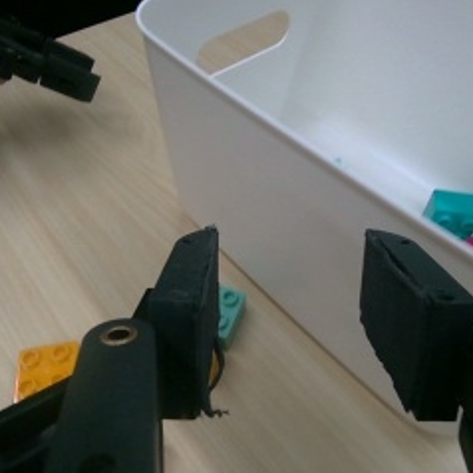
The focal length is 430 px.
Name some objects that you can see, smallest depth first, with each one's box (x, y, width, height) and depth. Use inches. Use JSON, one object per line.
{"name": "orange toy brick", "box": [14, 342, 65, 59], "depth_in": 9.2}
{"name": "teal toy brick", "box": [219, 284, 27, 66], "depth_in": 10.0}

